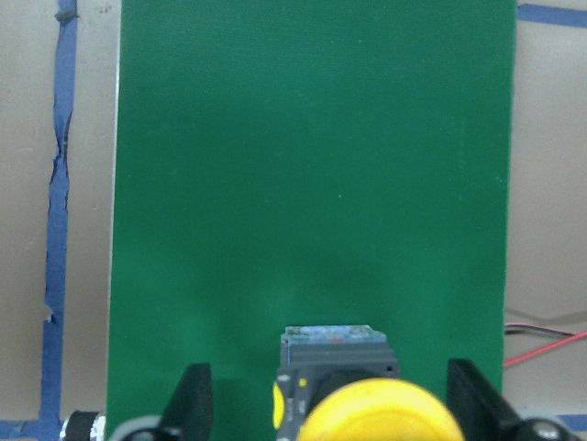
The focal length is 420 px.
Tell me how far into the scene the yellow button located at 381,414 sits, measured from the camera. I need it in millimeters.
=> 101 millimeters
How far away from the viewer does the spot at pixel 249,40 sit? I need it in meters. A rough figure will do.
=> 0.16 meters
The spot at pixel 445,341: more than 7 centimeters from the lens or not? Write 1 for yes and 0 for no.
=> 1
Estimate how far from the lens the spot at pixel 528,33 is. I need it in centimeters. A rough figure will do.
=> 24 centimeters
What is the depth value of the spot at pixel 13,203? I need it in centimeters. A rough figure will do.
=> 22 centimeters
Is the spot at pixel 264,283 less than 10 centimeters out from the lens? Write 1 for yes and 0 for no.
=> 0
